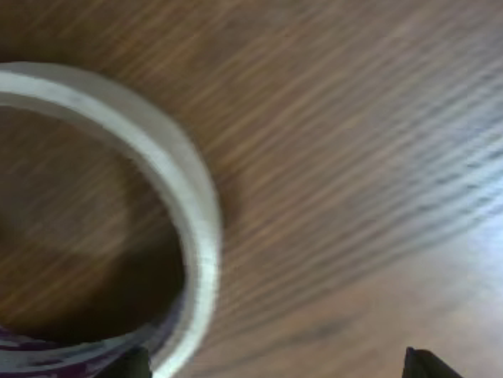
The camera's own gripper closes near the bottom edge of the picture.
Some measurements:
Query: How far ahead of your fingertips is the white tape roll near (4, 374), counting only the way the gripper faces (inches)? A rough figure will do. Leave out the unit.
Result: 1
Query: Would lining up on the white tape roll near (4, 374) mean heading right?
Result: no
Query: Wrist camera view: which way, up or down, to aim the gripper at the white tape roll near (4, 374)?
Result: down
